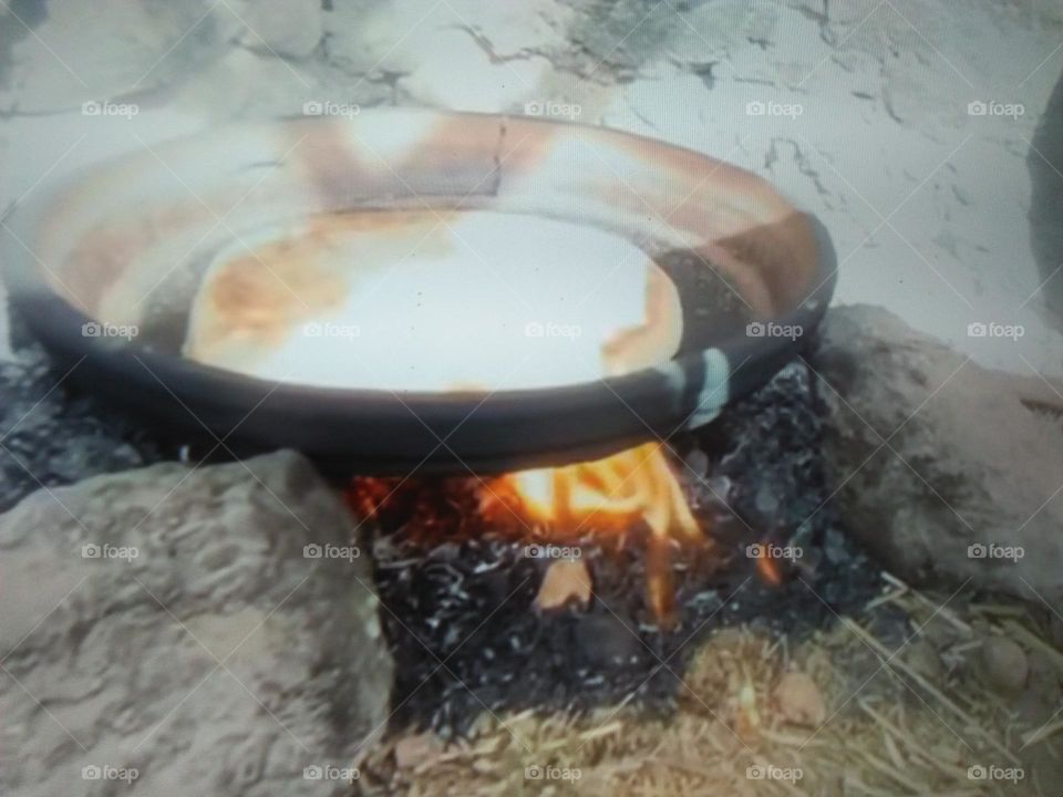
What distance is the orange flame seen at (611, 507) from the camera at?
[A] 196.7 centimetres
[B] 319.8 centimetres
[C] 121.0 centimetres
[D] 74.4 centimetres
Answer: D
